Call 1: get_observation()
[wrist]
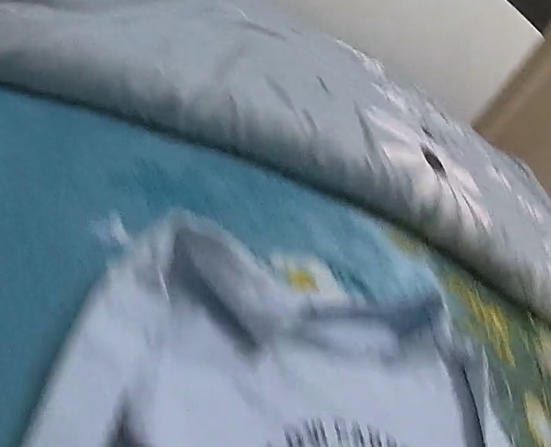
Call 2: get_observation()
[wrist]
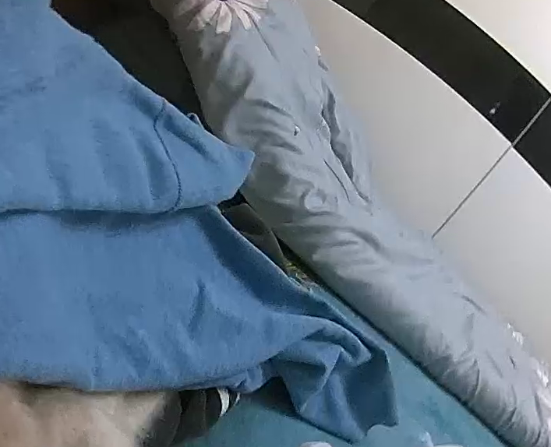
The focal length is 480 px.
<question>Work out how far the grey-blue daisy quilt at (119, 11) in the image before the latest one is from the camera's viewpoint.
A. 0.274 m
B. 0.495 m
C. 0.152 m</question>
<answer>B.</answer>
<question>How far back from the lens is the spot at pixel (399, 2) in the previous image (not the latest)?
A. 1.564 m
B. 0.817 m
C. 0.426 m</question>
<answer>A.</answer>
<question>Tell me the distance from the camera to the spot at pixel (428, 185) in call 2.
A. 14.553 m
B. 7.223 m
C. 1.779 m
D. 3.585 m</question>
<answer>C.</answer>
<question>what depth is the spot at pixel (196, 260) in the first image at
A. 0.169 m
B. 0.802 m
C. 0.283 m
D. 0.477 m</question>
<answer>C.</answer>
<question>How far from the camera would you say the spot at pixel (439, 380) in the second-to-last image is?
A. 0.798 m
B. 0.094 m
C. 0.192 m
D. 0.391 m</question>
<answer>D.</answer>
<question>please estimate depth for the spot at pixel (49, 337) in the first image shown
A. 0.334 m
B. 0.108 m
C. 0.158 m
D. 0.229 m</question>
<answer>D.</answer>
